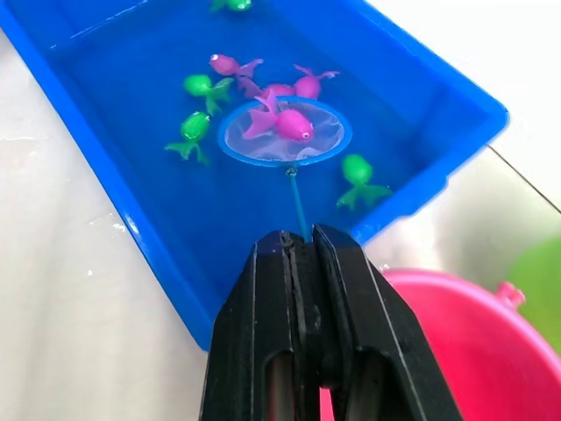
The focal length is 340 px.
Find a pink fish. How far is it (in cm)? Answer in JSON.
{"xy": [289, 123], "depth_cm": 20.4}
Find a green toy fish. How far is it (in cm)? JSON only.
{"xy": [357, 170], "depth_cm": 21.3}
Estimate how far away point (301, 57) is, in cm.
25.8
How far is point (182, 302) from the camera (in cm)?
13.8
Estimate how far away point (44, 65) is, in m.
0.201
